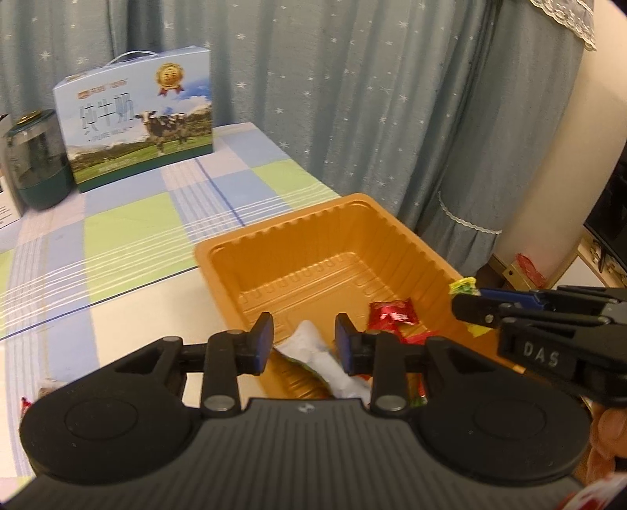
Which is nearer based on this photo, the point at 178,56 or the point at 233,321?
the point at 233,321

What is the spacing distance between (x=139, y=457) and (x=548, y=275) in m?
1.73

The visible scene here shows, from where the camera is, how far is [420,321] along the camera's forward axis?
0.979 feet

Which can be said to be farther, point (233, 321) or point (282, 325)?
point (282, 325)

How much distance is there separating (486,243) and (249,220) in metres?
1.21

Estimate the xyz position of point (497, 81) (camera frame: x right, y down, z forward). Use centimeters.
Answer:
(69.5, -60.3, 76.3)

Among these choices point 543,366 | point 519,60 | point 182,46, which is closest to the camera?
point 543,366

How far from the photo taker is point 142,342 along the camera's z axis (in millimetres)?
248

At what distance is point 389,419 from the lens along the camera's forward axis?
56 mm

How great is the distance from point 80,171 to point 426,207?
4.767 feet

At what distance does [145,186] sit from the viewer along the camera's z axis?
427 mm

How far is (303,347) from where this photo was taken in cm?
24.7

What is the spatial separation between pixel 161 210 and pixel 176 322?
19.3 centimetres

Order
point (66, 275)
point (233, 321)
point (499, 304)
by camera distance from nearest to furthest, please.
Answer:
point (499, 304), point (233, 321), point (66, 275)

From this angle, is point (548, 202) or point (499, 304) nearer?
point (499, 304)

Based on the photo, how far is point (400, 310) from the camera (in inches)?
11.34

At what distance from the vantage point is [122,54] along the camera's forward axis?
40.9 centimetres

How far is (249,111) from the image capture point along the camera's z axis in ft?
2.29

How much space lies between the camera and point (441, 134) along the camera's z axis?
1110 millimetres

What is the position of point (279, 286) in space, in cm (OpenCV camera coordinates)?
(-2.9, 4.1, 31.7)

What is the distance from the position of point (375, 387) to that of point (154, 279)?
303 mm

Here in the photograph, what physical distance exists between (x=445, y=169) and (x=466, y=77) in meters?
0.46

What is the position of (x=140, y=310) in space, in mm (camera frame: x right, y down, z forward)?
(-177, 66, 272)
